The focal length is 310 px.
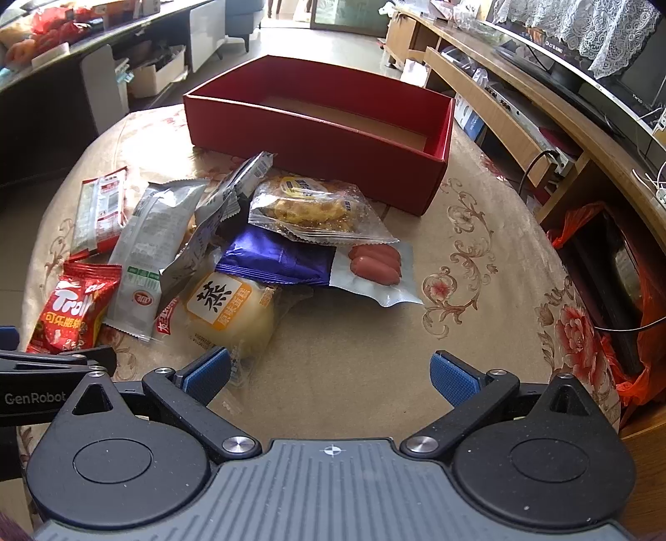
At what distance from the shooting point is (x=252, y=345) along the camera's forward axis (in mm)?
180

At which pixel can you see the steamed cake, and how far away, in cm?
(231, 310), 17.3 cm

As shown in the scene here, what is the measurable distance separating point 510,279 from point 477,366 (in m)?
0.10

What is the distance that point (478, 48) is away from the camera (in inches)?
21.90

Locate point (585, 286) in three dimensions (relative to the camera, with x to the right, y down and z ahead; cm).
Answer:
(43.8, 0.9, 40.8)

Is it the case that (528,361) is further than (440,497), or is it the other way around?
(528,361)

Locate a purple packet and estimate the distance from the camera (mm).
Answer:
(277, 258), 201 mm

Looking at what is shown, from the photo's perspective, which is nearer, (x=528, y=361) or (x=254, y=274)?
(x=254, y=274)

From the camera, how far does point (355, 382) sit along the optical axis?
202 millimetres

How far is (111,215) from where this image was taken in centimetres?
23.1

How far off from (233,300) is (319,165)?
0.540 feet

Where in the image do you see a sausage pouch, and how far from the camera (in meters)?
(375, 266), 0.219 meters

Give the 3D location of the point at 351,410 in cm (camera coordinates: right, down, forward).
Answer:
(1.2, 8.5, 19.1)

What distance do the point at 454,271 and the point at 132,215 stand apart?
283mm

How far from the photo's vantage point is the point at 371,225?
235 millimetres

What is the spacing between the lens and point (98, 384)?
0.220 ft

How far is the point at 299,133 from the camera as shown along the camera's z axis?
0.838 ft

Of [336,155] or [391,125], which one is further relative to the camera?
[391,125]

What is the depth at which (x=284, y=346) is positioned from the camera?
21.0cm

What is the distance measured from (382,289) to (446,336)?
0.07 m
